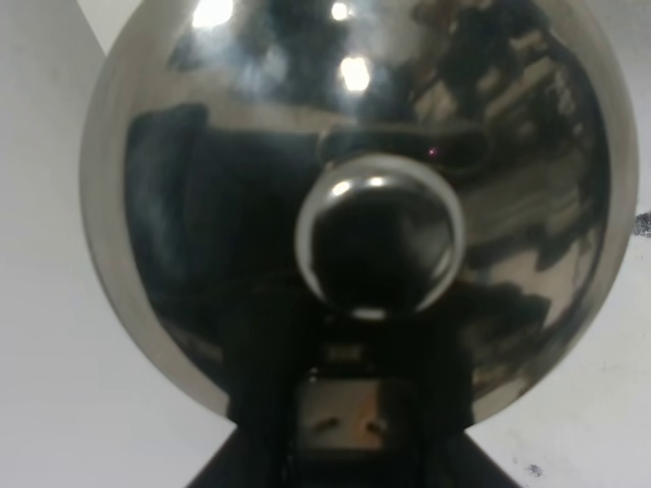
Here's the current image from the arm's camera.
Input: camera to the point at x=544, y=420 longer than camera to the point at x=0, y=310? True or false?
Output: false
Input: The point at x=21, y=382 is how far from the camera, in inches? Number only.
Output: 14.0
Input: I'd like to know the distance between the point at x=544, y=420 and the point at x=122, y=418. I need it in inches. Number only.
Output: 9.8
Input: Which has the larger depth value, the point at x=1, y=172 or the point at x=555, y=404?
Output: point at x=1, y=172
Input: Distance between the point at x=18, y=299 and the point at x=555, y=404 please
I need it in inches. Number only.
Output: 11.2
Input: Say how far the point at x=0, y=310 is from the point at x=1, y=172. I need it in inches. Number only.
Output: 3.0
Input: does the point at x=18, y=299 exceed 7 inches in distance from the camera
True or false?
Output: true
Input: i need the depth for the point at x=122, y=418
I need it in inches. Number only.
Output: 15.1
